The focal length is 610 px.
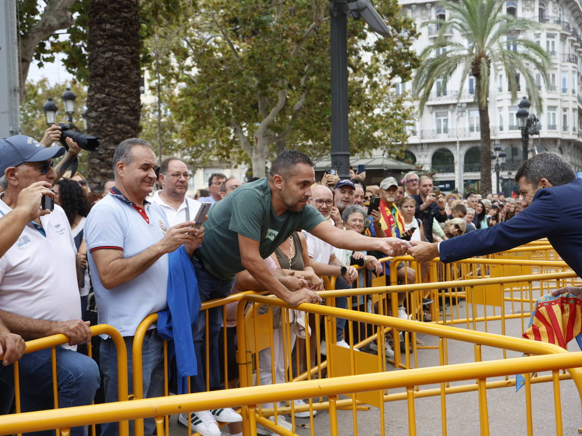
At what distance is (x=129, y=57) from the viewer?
925 centimetres

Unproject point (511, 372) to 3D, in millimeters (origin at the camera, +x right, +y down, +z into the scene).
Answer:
(820, 575, 2276)

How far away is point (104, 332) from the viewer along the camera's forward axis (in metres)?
3.43

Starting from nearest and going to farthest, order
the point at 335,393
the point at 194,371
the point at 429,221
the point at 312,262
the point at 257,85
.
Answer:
the point at 335,393 < the point at 194,371 < the point at 312,262 < the point at 429,221 < the point at 257,85

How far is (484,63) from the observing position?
27354 millimetres

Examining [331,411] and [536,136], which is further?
[536,136]

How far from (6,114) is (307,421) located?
4.73m

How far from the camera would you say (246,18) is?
19303 mm

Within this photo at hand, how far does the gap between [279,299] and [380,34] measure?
19.2 ft

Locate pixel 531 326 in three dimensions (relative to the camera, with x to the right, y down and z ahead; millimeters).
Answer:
(1520, 686, 3876)

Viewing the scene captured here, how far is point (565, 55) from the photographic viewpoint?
195 feet

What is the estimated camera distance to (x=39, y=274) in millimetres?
3354

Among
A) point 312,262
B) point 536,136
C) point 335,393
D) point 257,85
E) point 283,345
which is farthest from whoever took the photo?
point 536,136

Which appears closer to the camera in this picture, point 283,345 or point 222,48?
point 283,345

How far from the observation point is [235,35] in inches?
844

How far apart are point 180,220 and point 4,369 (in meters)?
2.70

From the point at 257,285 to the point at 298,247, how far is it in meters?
0.88

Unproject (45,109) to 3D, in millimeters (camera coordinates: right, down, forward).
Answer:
(-6821, -3020, 17045)

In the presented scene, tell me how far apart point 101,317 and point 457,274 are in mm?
5679

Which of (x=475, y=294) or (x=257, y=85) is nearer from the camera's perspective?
(x=475, y=294)

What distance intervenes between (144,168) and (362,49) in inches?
703

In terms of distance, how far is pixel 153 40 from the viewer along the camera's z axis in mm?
22068

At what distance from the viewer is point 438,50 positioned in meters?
59.8
